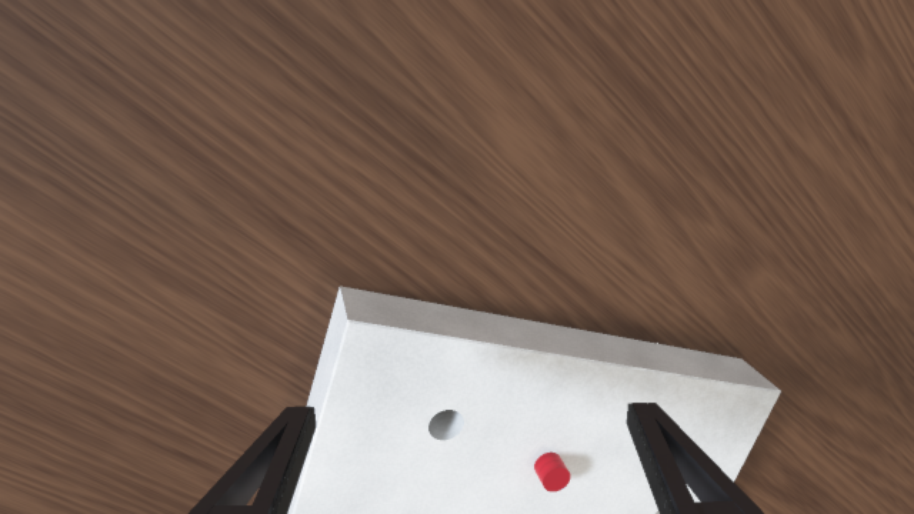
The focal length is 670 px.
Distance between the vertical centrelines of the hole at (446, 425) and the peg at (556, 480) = 3.5 cm
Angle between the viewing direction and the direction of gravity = 27 degrees
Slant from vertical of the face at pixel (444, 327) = 0 degrees
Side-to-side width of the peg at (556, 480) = 0.8 cm
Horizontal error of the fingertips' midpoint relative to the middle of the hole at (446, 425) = 3.4 cm
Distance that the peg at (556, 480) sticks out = 0.7 cm
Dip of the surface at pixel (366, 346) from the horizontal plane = 0 degrees
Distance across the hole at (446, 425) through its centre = 0.9 cm
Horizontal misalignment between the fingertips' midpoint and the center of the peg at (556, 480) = 6.3 cm
